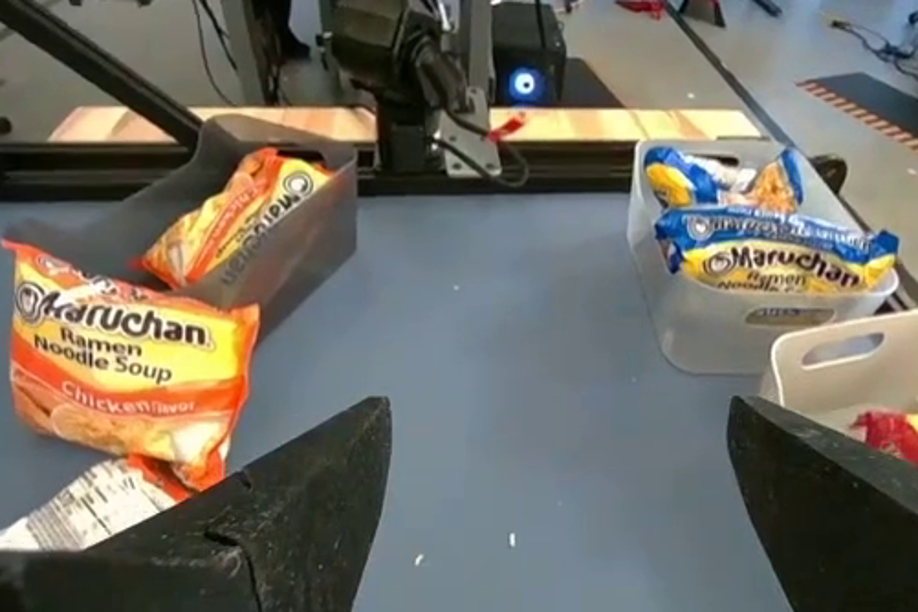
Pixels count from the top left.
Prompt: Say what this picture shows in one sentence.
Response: A gripper's two dark jaws over a blue-grey table with ramen packets and plastic bins on both sides.

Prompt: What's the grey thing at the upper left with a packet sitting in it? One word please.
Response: Bin

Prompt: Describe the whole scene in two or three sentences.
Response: Two black gripper jaws reach in from the bottom over a blue-grey work surface. On the left are orange and yellow Maruchan chicken ramen packets, one of them in a dark grey bin, and on the right a translucent bin holds blue and yellow packets next to a pale bin with something red in it. Behind the table there's a metal frame, some dark equipment with a glowing blue light, and a workshop floor with cables.

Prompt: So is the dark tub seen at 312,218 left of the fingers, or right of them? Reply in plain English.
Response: Left, as far as I can tell.

